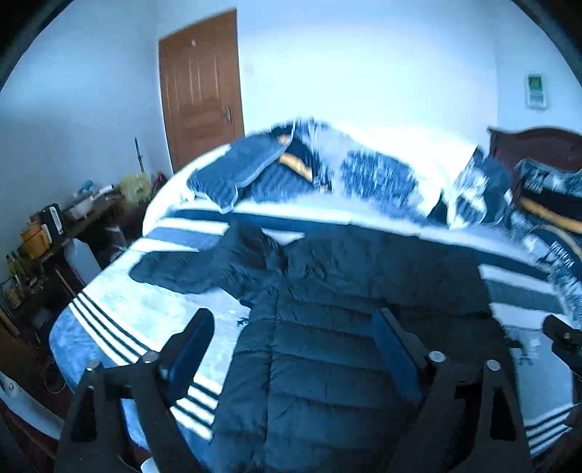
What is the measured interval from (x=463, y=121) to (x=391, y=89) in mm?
714

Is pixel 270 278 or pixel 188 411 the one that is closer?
pixel 188 411

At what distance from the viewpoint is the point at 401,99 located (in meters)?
1.37

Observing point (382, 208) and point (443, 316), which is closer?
point (443, 316)

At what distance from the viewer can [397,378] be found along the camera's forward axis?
0.08 meters

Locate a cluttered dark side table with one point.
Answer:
(78,229)

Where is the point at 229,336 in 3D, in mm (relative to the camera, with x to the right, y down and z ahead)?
(-112, 157, 373)

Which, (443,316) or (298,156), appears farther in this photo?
(298,156)

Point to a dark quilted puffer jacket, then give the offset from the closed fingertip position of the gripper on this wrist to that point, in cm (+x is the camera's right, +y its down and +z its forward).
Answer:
(327, 327), offset (6.0, 9.1, 21.1)

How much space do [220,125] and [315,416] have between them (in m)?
2.30

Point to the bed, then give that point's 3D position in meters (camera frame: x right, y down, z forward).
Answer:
(120, 312), at (-0.409, 0.151, 0.406)

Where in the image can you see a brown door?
(200,91)

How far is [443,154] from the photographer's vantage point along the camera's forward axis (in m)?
0.74

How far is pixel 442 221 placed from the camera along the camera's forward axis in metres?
0.69

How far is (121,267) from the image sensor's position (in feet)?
1.83

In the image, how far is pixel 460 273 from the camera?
15.51 inches

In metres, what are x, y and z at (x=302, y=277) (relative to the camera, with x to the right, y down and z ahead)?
(0.023, 0.055, 0.436)

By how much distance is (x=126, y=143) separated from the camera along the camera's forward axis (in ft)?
4.98

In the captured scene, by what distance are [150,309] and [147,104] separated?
7.636 ft

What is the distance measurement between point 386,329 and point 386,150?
0.88m

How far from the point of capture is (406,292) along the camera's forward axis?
1.252 feet
